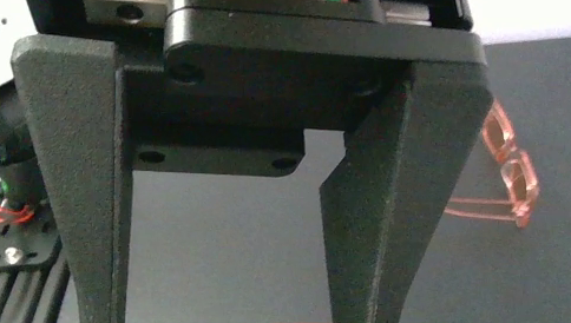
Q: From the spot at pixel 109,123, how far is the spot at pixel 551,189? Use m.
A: Roughly 0.48 m.
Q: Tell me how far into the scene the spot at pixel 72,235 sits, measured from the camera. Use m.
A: Its depth is about 0.10 m.
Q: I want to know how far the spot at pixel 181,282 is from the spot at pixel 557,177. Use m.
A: ~0.36 m
